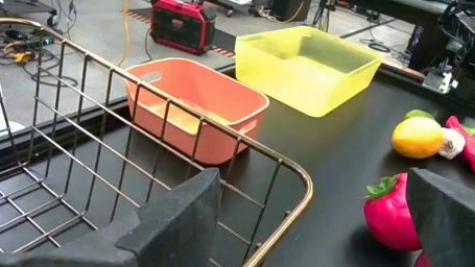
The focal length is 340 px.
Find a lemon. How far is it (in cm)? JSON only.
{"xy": [418, 139], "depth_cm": 44.2}
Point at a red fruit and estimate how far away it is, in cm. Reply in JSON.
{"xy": [389, 222], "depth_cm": 28.2}
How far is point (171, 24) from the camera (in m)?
2.858
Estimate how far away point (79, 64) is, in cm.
230.8
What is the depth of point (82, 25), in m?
2.929
